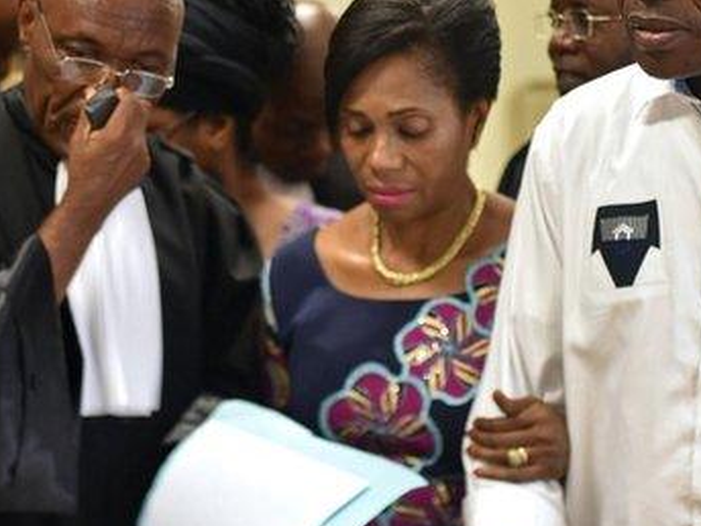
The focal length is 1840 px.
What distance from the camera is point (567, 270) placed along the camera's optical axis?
7.03 feet

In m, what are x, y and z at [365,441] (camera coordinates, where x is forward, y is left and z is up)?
(2.31, -0.02, -0.22)

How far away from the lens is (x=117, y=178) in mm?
2168

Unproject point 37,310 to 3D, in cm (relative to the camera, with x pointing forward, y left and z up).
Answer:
(216, 36, -6)

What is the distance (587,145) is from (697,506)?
1.45ft

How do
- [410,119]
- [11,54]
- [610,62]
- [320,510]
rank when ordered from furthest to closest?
[11,54], [610,62], [410,119], [320,510]

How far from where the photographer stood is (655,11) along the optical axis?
1976 millimetres

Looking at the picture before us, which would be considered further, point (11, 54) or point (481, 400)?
point (11, 54)

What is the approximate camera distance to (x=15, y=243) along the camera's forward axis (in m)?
2.27

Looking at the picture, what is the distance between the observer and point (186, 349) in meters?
2.39

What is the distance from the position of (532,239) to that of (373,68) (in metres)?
0.37

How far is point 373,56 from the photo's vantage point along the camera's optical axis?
2.40 m

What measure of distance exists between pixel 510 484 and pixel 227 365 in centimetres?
50

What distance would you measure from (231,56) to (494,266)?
943 mm

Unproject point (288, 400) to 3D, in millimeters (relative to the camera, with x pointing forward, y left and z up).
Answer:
(2400, 80, -178)

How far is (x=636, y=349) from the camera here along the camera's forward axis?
2080mm

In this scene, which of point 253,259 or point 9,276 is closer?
point 9,276

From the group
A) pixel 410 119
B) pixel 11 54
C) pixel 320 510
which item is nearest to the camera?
pixel 320 510

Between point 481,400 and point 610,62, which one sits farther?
point 610,62

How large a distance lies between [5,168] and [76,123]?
5.1 inches

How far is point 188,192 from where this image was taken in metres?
2.49

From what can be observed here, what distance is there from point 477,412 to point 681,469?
0.26 meters

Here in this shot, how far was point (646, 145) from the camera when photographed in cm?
212
